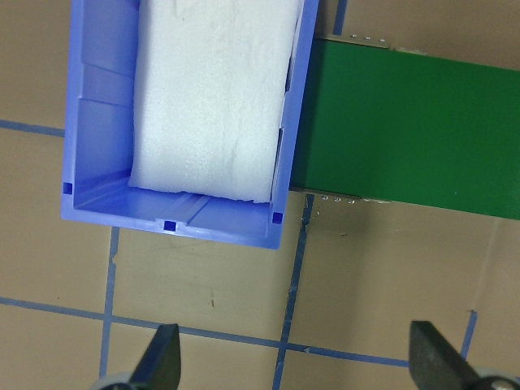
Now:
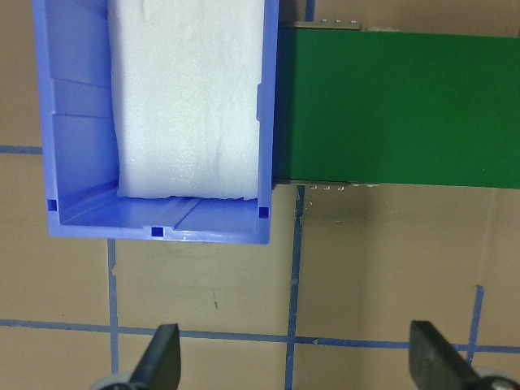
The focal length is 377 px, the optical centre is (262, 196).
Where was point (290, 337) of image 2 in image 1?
[282, 343]
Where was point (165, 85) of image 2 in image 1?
[189, 81]
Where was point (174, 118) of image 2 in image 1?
[194, 114]
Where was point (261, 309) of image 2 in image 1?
[257, 312]
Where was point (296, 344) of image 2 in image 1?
[287, 351]
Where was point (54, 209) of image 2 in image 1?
[69, 192]
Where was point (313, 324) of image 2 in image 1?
[306, 332]
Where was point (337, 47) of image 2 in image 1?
[364, 63]
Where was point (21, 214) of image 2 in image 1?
[28, 192]
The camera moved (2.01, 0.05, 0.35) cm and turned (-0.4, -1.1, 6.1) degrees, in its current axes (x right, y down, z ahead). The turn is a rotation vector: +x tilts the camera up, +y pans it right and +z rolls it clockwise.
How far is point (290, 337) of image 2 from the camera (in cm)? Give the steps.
Same point in image 1: (282, 343)
Lens distortion: small
With the camera's turn undone = (282, 343) rotated by (0.4, 1.1, -6.1) degrees = (305, 337)
Parallax in x = 305 - 290 = 15 px
Pixels from centre = 305 - 262 = 43 px
Depth = (focal length * move right - pixels from centre * move ahead) / parallax = (377 * 2.01 - 43 * 0.35) / 15 = (757.77 - 15.05) / 15 = 742.72 / 15 = 49.5 cm
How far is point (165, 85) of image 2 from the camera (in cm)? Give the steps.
Same point in image 1: (189, 81)
Lens distortion: small
With the camera's turn undone = (189, 81) rotated by (0.4, 1.1, -6.1) degrees = (184, 87)
Parallax in x = 184 - 165 = 19 px
Pixels from centre = 184 - 262 = -78 px
Depth = (focal length * move right - pixels from centre * move ahead) / parallax = (377 * 2.01 - (-78) * 0.35) / 19 = (757.77 - (-27.3)) / 19 = 785.07 / 19 = 41.3 cm
